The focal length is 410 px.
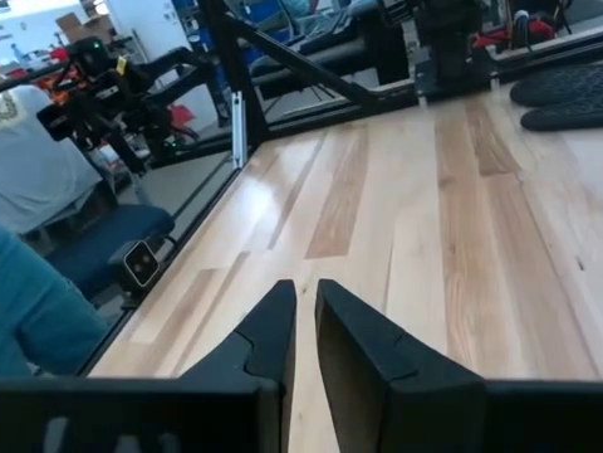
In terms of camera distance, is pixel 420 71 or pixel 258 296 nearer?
pixel 258 296

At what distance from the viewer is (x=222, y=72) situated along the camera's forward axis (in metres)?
0.756

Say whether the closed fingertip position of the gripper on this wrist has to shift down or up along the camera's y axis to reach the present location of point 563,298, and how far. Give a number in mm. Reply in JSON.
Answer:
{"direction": "down", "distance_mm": 32}

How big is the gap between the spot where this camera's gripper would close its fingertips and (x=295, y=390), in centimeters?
22.6

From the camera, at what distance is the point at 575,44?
2.143 ft

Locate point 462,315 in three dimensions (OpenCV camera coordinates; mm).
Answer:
(121, 67, 319)

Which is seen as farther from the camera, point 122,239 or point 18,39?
point 18,39

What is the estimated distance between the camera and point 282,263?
446mm

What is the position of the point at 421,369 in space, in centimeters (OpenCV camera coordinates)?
(1.8, 2.2, 6.4)

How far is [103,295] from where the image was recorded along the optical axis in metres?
1.301

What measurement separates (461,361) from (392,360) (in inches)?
9.90

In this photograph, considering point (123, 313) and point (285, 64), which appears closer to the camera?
point (123, 313)

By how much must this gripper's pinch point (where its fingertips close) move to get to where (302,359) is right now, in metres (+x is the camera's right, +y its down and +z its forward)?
(-0.001, 0.088, 0.223)

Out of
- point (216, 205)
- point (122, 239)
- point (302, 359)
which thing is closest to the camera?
point (302, 359)

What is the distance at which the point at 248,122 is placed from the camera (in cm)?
78.4

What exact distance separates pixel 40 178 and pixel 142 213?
1.220ft

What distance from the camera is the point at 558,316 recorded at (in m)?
0.294

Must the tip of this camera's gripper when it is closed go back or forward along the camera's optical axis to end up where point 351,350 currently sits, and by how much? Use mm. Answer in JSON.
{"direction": "back", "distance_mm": 32}

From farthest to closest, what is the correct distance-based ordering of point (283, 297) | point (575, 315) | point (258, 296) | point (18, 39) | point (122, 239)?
point (18, 39)
point (122, 239)
point (258, 296)
point (575, 315)
point (283, 297)

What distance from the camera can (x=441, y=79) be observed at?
0.682 meters

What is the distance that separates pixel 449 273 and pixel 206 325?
0.230 m

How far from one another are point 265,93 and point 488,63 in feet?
1.680

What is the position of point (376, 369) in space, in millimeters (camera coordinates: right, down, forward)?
(12, 22, 65)

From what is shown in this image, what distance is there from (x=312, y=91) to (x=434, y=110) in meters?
0.379

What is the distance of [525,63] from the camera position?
0.653m

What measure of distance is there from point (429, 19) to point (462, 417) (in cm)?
71.0

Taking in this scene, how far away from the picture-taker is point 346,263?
41.2 centimetres
